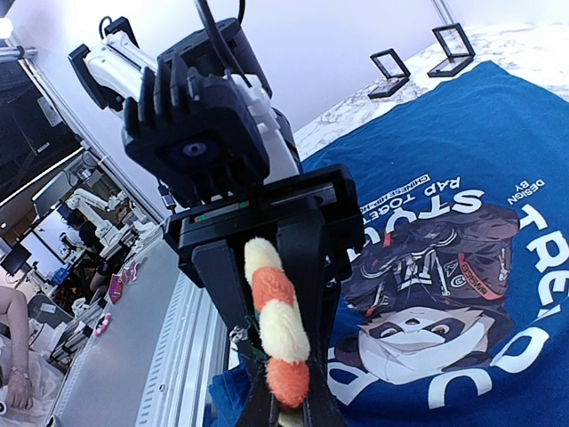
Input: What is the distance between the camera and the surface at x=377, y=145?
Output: around 0.407 m
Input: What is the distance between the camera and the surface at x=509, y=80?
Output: around 0.300 m
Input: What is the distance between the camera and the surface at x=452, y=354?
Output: around 0.143 m
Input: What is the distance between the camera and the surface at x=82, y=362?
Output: around 0.544 m
